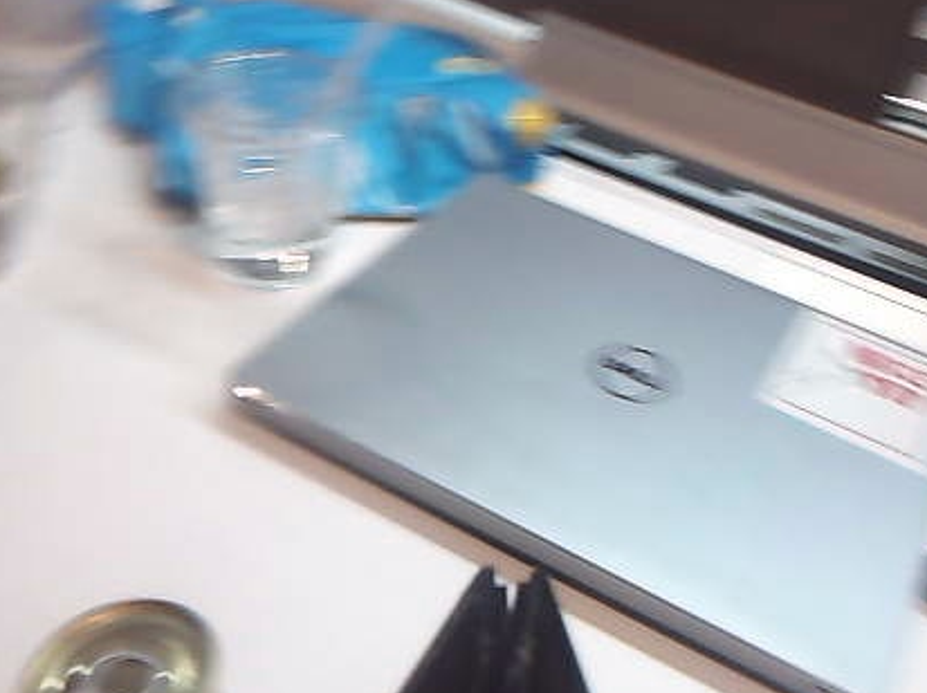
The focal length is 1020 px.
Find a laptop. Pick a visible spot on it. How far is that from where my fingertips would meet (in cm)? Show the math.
Where the fingertips would meet: pixel (514, 613), depth ≈ 9.6 cm
Laptop: pixel (719, 456), depth ≈ 48.5 cm
Ahead = object depth - fingertip depth = 48.5 - 9.6 = 38.9 cm
Right of the fingertips ≈ 6.1 cm
Down from the fingertips ≈ 7.7 cm
Distance = √(ahead² + right² + down²) = √(38.9² + 6.1² + 7.7²) = 40.1 cm
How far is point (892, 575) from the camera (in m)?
0.445
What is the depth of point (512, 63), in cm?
79.1
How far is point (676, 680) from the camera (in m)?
0.412
